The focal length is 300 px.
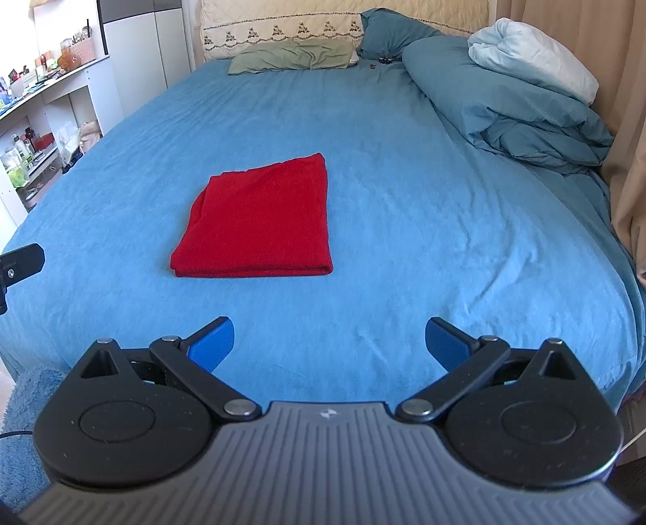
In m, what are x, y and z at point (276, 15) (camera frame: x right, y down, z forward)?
(-0.312, -1.508, 1.299)

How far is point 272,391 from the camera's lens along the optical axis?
1.012 ft

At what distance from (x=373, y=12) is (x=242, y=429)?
6.732 feet

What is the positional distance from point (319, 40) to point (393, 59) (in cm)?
45.4

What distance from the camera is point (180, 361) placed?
0.257ft

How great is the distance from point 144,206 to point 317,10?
1.61 meters

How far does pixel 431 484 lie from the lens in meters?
0.04

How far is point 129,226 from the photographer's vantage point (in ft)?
1.76

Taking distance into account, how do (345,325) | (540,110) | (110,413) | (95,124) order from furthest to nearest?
(95,124)
(540,110)
(345,325)
(110,413)

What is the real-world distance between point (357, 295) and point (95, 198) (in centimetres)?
75.6

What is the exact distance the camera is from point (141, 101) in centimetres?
140.4

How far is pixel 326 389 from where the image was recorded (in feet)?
1.02

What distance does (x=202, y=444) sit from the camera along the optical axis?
0.158 feet

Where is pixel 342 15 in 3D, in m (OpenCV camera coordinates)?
(0.080, -1.519, 1.336)

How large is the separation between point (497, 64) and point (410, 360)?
776 millimetres

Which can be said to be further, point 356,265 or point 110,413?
point 356,265

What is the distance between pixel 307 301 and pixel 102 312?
33.1cm

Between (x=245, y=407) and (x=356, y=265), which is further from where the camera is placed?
(x=356, y=265)

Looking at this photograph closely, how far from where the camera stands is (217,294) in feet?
1.34

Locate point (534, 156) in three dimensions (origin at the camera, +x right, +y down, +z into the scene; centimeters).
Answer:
(53.0, -28.8, 60.3)

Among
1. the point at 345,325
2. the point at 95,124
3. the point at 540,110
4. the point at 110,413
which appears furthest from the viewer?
the point at 95,124

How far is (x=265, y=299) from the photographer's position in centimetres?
40.3

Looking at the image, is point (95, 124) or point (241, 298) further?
point (95, 124)
